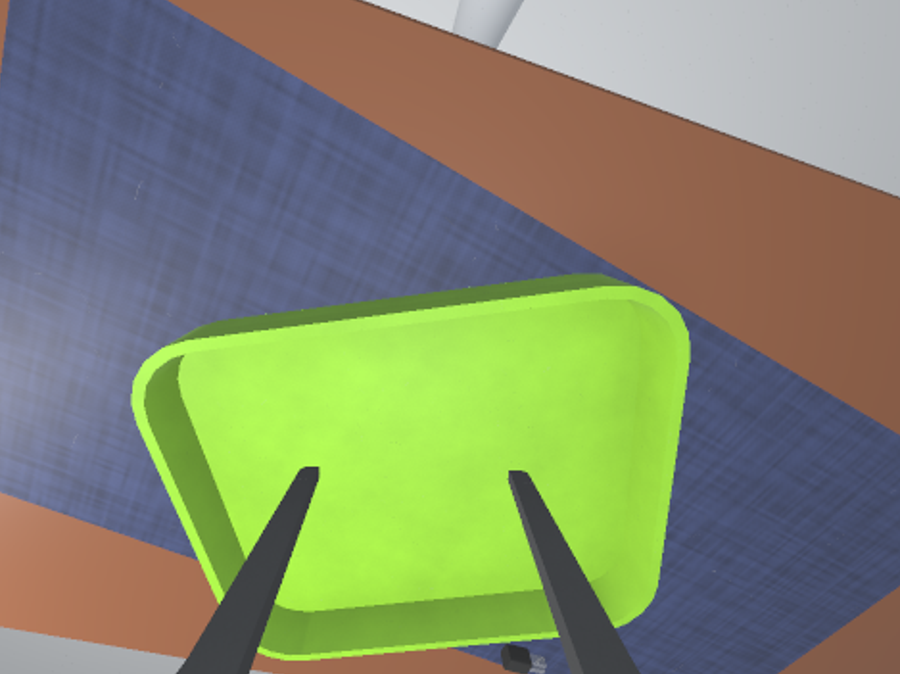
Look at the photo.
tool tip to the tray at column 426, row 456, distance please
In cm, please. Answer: 11.9 centimetres from the fingertips.
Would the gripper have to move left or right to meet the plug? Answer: It's right for the plug.
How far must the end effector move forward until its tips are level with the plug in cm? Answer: About 9.4 centimetres along the axis.
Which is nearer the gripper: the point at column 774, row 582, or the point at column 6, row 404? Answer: I'd say the point at column 6, row 404.
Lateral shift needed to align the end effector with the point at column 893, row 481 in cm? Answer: Probably 34.4 centimetres right.
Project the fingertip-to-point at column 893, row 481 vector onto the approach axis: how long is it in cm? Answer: Roughly 10.8 centimetres ahead of the tips.
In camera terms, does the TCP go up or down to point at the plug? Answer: The answer is down.
